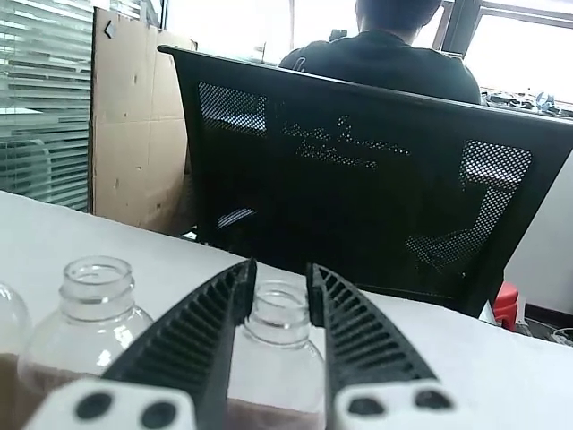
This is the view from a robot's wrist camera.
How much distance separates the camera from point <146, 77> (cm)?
Maybe 112.4 cm.
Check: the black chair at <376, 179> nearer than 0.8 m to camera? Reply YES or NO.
YES
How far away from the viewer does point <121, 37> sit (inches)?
About 39.2 in.
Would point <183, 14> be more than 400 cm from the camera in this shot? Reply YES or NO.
NO
